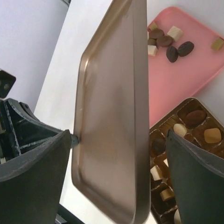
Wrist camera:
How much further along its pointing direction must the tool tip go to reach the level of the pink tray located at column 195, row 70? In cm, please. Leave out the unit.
24.4
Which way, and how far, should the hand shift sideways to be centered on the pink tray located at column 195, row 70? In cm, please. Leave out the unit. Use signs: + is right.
+15.8
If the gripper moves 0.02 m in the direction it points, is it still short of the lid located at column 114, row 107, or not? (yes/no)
yes
